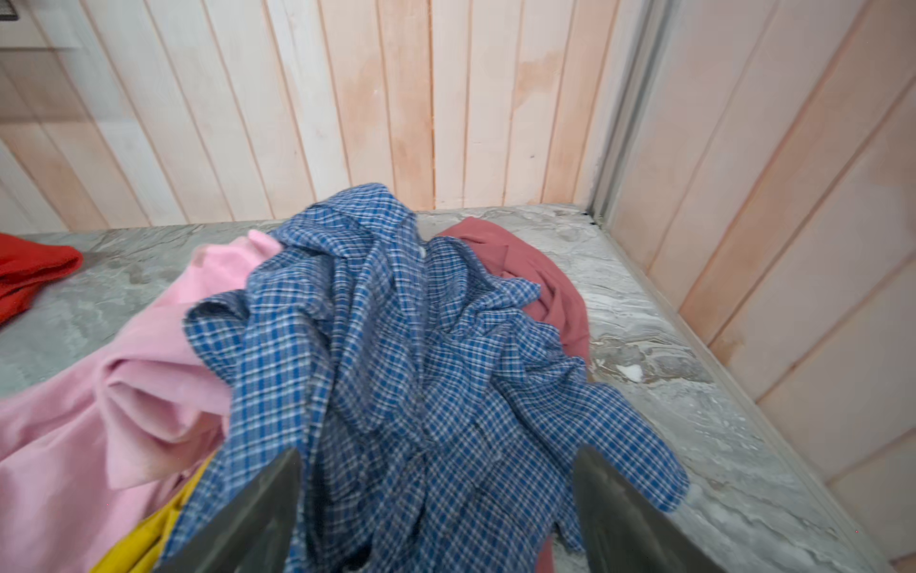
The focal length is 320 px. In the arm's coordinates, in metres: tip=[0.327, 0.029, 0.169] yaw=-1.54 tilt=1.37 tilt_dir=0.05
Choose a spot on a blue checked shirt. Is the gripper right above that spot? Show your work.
Blue checked shirt: at (397, 347)
Going straight down, the gripper lands: below the image
Error right in the image ≈ -0.026 m
Error up in the image ≈ 0.089 m
Image right, in the arm's axes = (cos(yaw), sin(yaw)) = (cos(-1.54), sin(-1.54)) = (0.031, -1.000)
Image up, in the arm's axes = (-sin(yaw), cos(yaw)) = (1.000, 0.031)
Move = error right * image right + error up * image up = -0.026 * (0.031, -1.000) + 0.089 * (1.000, 0.031) = (0.088, 0.029) m
Goal = tip + move = (0.327, 0.029) + (0.088, 0.029) = (0.415, 0.058) m
Distance to move = sqrt(0.088^2 + 0.029^2) = 0.093 m
Lined up (within 0.02 m)? 0.093 >= 0.02, so no
